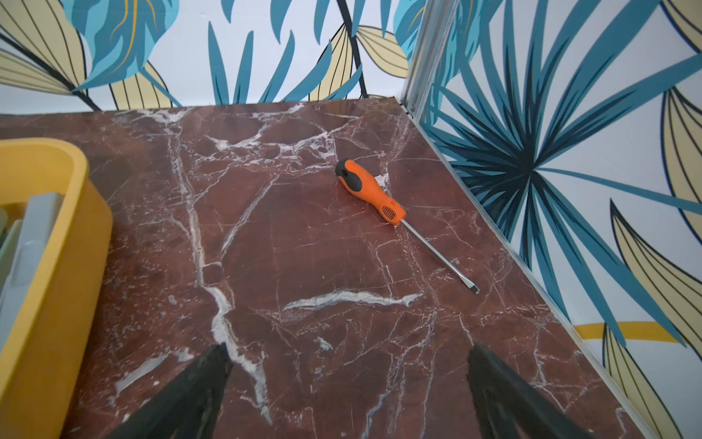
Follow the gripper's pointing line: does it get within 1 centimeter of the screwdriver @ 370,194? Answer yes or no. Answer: No.
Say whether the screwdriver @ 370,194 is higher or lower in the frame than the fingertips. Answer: Higher.
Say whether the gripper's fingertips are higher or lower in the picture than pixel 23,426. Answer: Higher.
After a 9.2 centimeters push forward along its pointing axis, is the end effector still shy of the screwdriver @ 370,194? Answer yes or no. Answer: Yes.
